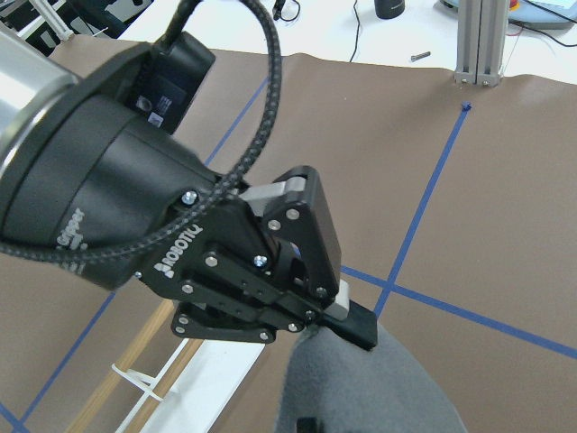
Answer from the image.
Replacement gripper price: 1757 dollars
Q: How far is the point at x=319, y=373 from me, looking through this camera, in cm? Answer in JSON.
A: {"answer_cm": 20.9}
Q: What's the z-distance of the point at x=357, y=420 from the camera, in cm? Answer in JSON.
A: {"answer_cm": 18.6}
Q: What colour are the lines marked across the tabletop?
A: The lines on the tabletop are blue.
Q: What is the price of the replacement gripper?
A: The replacement gripper costs 1757 dollars.
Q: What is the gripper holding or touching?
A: A grey cloth
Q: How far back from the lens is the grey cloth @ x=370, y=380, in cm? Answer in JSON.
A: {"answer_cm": 20.9}
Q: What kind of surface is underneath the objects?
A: A brown tabletop
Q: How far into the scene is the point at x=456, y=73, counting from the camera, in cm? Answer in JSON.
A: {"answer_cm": 68.0}
